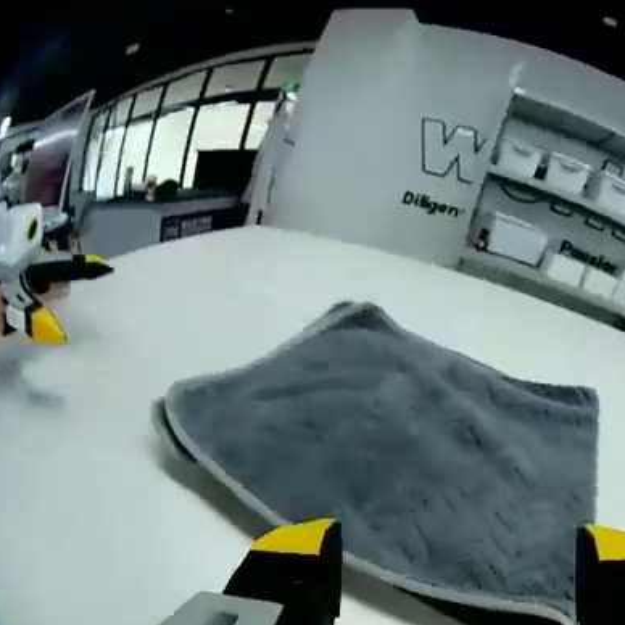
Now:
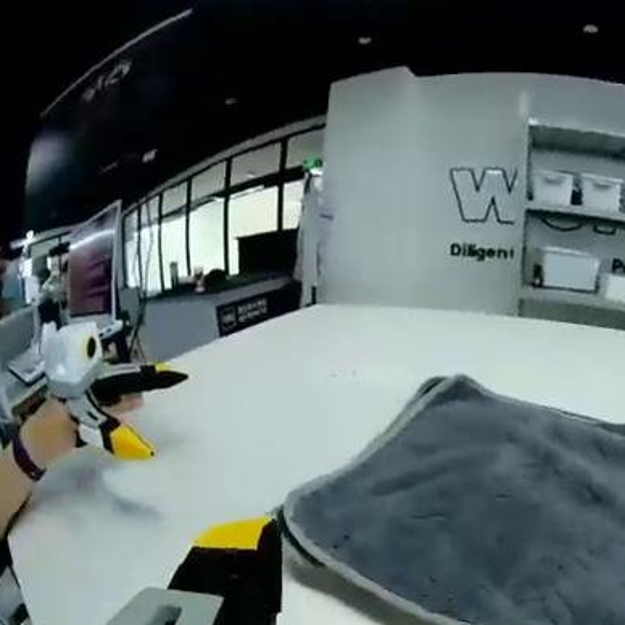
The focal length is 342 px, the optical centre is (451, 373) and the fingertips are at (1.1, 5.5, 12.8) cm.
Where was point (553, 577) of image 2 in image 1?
[415, 510]
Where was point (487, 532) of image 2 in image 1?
[357, 453]
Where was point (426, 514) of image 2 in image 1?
[299, 426]
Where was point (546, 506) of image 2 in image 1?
[424, 440]
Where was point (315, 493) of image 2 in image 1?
[200, 389]
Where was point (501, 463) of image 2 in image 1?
[388, 390]
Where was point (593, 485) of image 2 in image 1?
[476, 429]
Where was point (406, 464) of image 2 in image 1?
[293, 376]
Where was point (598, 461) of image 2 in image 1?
[489, 409]
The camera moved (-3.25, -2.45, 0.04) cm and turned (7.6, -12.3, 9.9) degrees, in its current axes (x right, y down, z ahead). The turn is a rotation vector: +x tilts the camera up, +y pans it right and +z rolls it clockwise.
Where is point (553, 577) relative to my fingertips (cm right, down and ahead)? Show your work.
Same point in image 1: (415, 510)
Lens distortion: too large to triangulate
Depth by eye ≈ 20.5 cm
Right of the camera ≈ 7.2 cm
Down from the camera ≈ 14.5 cm
From the fingertips = (right, down, depth) - fingertips = (7.2, 14.5, 20.5) - (1.1, 5.5, 12.8) = (6.1, 9.0, 7.7) cm
Between the fingers? no
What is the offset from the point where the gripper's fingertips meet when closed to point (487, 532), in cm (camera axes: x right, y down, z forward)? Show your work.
Same point in image 1: (357, 453)
Lens distortion: too large to triangulate
Depth by eye ≈ 24.7 cm
Right of the camera ≈ 2.8 cm
Down from the camera ≈ 12.5 cm
From the fingertips = (right, down, depth) - fingertips = (2.8, 12.5, 24.7) - (1.1, 5.5, 12.8) = (1.7, 7.0, 11.9) cm
Between the fingers? no
